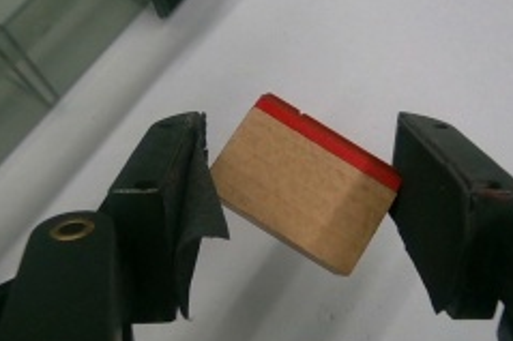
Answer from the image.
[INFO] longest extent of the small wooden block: 32 millimeters
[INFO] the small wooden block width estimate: 22 millimeters
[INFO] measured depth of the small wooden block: 87 millimeters
